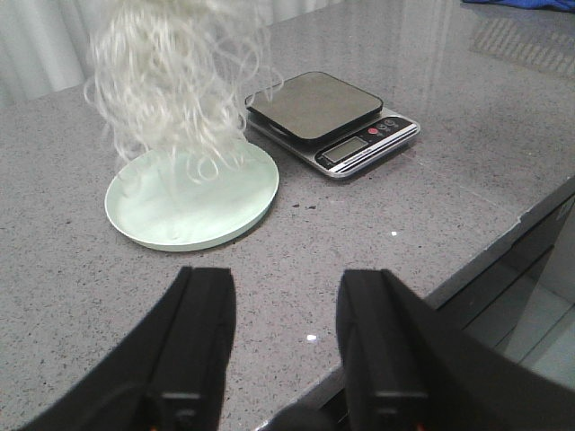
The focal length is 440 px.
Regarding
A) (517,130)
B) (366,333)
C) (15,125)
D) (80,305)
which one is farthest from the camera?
(15,125)

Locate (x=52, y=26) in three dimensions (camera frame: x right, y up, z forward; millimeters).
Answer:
(-362, 260, 682)

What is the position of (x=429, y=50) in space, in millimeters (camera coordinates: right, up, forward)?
(242, 248, 758)

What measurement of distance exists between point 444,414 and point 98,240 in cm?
42.9

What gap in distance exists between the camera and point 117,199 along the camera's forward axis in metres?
0.468

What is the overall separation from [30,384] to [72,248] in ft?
0.463

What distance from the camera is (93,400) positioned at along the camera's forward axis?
69 millimetres

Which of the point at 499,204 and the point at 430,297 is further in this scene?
the point at 499,204

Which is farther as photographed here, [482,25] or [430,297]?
[482,25]

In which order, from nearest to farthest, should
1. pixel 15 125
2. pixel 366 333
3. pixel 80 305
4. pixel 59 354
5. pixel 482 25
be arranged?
pixel 366 333
pixel 59 354
pixel 80 305
pixel 15 125
pixel 482 25

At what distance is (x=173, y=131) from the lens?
0.373 metres

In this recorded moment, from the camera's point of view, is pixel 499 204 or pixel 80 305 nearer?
pixel 80 305

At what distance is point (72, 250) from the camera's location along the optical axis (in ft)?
1.432

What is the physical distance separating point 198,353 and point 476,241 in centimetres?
38.3

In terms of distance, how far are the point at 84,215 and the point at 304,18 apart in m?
0.652

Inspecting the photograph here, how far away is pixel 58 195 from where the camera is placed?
50.7 cm

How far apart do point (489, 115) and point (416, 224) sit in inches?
9.61

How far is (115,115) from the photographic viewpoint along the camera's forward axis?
0.365 metres

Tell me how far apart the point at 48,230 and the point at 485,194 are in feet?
1.500

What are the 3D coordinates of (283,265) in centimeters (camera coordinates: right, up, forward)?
(-0.4, -6.4, 40.5)

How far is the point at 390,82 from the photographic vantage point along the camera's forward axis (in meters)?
0.676

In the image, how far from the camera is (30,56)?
70.3cm

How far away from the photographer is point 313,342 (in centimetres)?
34.4
